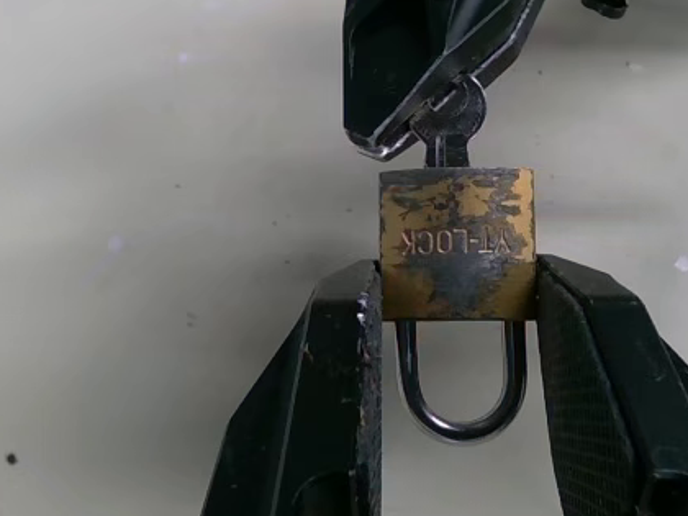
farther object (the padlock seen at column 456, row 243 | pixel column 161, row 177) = pixel column 161, row 177
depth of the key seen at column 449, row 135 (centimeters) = 10.5
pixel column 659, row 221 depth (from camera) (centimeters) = 20.1
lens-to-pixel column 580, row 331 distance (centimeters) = 7.3
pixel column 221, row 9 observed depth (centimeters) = 27.1
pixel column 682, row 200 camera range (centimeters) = 20.6
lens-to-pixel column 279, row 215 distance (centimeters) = 20.9
